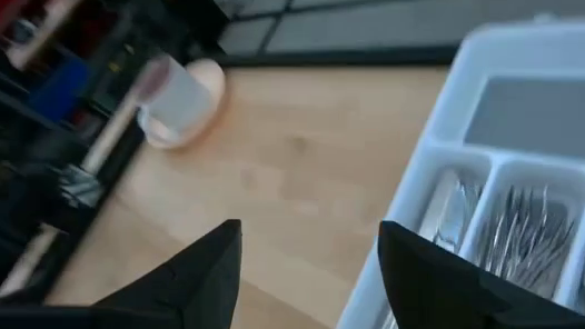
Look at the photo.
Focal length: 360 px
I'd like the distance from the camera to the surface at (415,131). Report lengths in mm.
383 millimetres.
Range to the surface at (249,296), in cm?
38.9 centimetres.
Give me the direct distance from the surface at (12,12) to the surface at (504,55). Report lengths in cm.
346.1 centimetres.
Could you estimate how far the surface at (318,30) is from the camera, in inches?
80.7 inches.
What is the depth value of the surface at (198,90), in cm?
59.2 centimetres.
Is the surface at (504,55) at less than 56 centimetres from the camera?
Yes.
